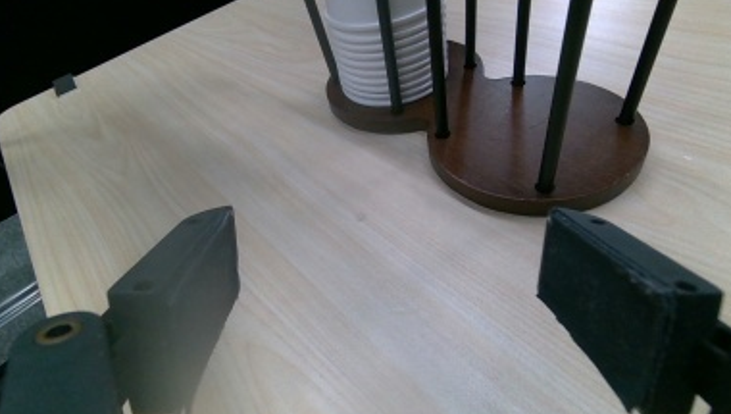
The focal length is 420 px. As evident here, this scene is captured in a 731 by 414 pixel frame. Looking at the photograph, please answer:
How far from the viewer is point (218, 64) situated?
386 mm

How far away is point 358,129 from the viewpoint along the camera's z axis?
26.8cm

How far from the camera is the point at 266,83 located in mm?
338

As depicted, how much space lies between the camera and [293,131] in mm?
282

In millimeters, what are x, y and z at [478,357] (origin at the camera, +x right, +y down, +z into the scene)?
(41, 55, 156)

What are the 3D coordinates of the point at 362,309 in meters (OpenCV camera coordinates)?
(-0.001, 0.043, 0.178)

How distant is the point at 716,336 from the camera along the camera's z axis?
66mm

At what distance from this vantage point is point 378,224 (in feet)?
0.69

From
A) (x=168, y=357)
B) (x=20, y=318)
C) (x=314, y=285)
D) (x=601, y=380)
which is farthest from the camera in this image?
(x=20, y=318)

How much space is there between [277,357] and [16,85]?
4.015 feet

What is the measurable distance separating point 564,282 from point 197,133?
0.921 feet

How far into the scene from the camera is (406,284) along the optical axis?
0.18 meters

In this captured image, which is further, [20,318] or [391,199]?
[20,318]

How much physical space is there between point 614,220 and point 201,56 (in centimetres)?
38.3

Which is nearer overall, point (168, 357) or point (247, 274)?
point (168, 357)

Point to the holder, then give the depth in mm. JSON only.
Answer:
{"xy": [531, 137], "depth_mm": 219}

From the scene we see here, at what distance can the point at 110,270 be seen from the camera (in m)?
0.22

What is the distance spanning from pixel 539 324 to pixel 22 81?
4.240 ft

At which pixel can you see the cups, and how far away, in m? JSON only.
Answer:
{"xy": [360, 62], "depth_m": 0.244}
